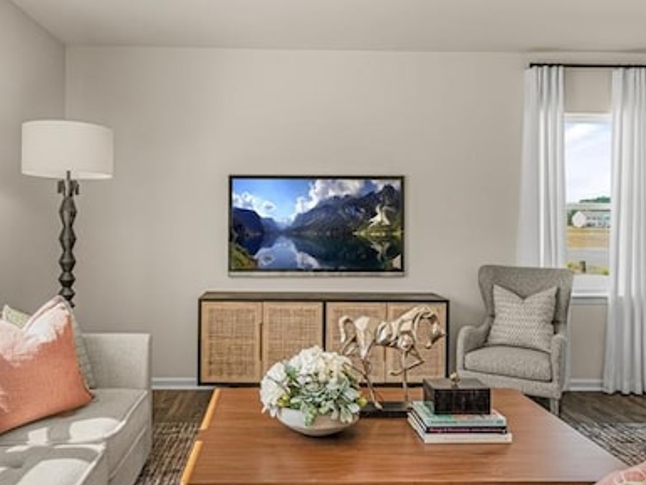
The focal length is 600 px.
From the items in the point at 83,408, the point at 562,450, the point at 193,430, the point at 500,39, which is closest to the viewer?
the point at 562,450

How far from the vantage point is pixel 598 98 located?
4722 mm

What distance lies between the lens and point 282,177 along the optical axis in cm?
459

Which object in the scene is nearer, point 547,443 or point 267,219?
point 547,443

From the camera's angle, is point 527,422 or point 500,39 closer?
point 527,422

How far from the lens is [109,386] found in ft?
9.16

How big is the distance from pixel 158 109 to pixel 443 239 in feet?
7.90

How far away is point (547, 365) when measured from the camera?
12.0 ft

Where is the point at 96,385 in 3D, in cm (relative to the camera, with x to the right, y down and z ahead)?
(-108, 68, 280)

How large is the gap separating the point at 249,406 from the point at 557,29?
3308 mm

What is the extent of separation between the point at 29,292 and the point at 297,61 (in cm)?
255

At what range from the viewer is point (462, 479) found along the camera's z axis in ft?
5.60

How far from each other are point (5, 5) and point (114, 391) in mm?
2457

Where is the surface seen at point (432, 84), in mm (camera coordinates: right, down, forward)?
(838, -1214, 4687)

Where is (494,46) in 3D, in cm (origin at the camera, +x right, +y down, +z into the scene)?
(126, -145, 452)

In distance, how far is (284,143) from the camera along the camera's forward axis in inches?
181

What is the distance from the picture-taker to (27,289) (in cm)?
383

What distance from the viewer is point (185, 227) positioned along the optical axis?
4.57 meters

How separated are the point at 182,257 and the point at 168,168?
2.26 ft

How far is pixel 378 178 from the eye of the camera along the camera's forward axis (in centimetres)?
464

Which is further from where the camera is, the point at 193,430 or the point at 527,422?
the point at 193,430

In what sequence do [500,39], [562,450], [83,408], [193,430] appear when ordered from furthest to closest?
[500,39] > [193,430] > [83,408] > [562,450]

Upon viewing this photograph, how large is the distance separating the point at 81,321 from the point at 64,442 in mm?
2650
